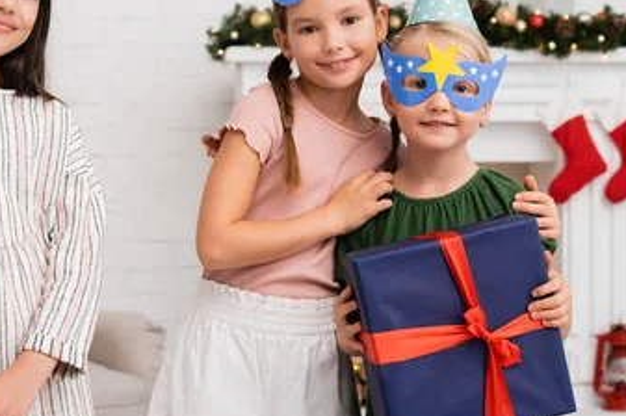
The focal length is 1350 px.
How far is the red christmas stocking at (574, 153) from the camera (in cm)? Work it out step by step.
Edge pixels: (567, 117), (567, 201)
True size ≈ 23.2 cm
Size in the image = 201 - 117 = 84 px
Depth = focal length × true size / size in the image = 1350 × 23.2 / 84 = 372.9 cm
